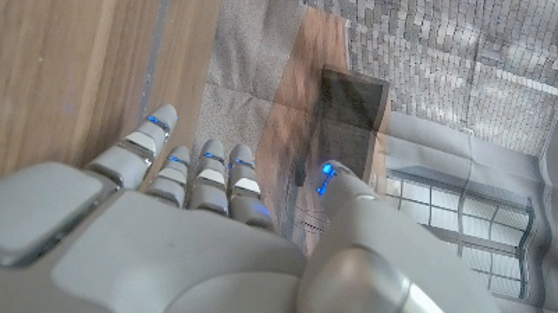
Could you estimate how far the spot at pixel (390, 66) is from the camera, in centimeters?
55.4 cm

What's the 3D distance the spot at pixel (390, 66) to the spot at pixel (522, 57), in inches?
10.8 in

